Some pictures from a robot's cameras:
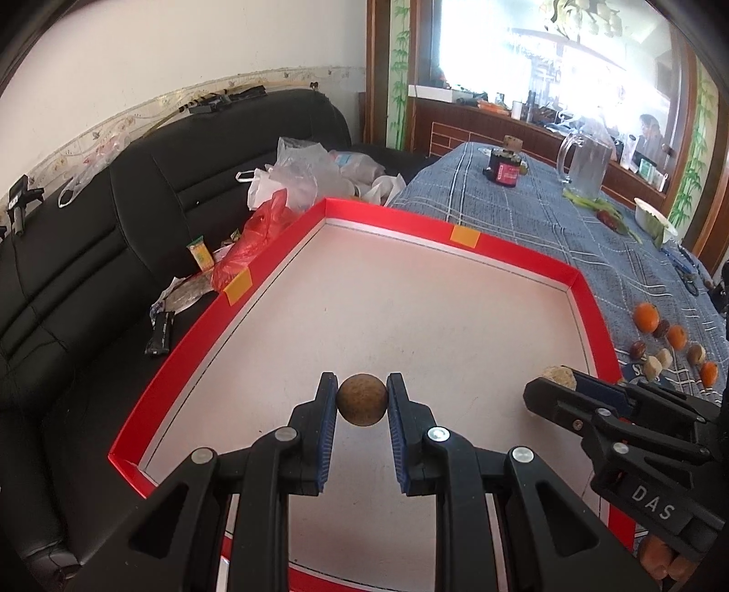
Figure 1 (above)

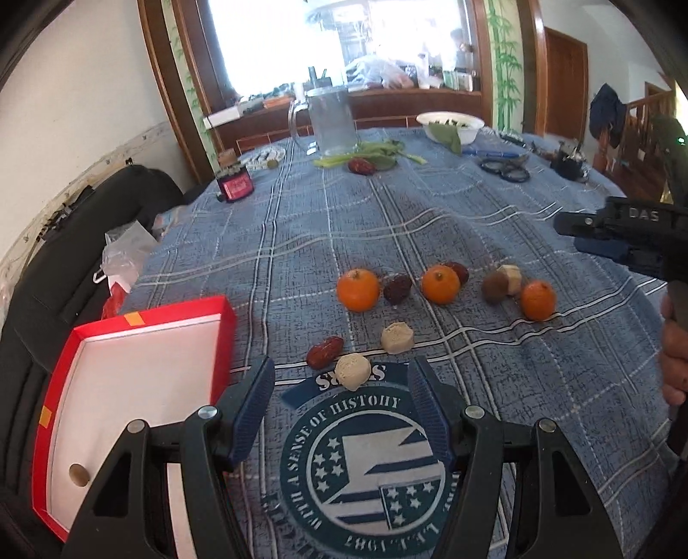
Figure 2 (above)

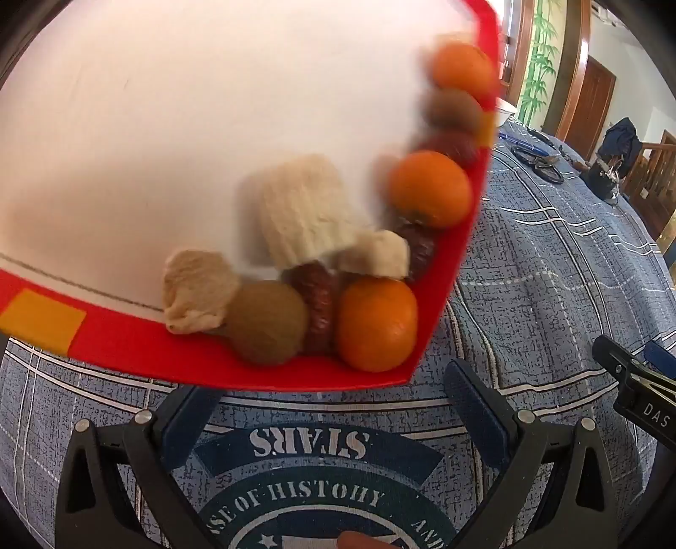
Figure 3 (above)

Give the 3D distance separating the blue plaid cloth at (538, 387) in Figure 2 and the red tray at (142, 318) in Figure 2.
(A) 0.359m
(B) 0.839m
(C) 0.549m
(A)
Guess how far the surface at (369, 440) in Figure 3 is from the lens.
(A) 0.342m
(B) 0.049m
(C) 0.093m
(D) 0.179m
(C)
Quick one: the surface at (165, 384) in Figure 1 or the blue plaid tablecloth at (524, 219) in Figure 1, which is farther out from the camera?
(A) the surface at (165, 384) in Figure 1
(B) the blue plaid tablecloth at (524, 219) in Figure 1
(B)
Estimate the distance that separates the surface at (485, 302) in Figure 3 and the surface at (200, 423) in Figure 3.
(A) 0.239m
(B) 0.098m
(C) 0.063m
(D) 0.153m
(D)
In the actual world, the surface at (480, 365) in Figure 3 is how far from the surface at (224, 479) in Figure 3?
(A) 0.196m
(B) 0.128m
(B)
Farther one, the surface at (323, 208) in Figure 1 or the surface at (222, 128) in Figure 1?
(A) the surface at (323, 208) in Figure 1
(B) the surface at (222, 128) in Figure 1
(B)
